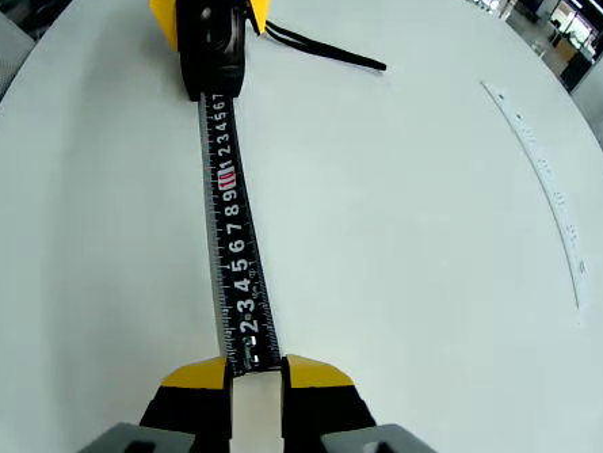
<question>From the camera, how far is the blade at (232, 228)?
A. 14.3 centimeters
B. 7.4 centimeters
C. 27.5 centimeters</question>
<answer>A.</answer>
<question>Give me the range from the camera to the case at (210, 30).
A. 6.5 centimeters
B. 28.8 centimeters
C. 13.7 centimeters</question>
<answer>C.</answer>
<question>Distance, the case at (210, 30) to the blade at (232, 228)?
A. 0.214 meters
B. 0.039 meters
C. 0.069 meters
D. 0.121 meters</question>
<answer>D.</answer>
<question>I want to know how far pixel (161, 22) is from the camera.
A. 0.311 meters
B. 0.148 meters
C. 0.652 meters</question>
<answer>B.</answer>
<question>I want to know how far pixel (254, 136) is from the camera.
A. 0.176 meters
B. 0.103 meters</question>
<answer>A.</answer>
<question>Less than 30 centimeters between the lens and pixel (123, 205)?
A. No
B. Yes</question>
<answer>B.</answer>
